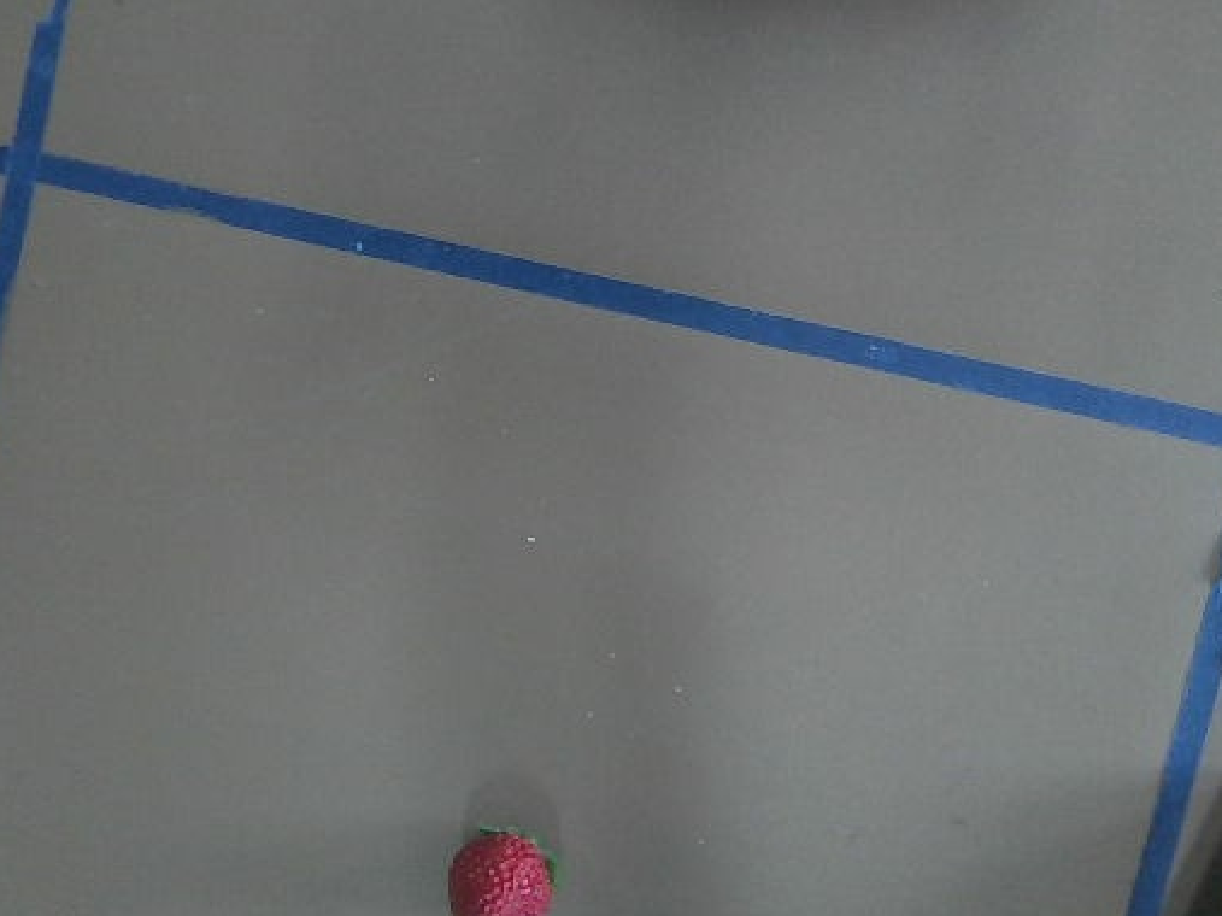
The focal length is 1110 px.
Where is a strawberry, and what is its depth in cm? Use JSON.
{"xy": [502, 883], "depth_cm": 33.6}
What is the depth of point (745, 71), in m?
0.341
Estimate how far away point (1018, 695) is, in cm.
34.5
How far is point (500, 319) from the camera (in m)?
0.349
